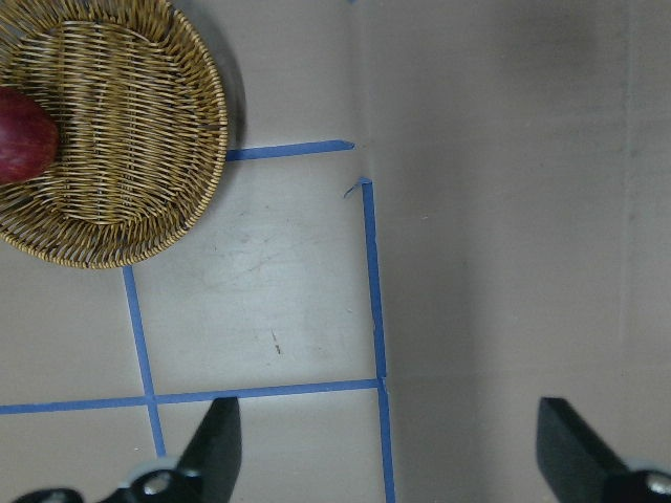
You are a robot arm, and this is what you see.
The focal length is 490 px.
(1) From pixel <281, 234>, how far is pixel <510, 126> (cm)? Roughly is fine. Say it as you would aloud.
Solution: Twenty-three centimetres
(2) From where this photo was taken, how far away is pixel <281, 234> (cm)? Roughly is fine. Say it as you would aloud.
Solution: Forty-seven centimetres
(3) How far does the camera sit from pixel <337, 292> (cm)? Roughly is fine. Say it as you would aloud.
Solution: Forty-eight centimetres
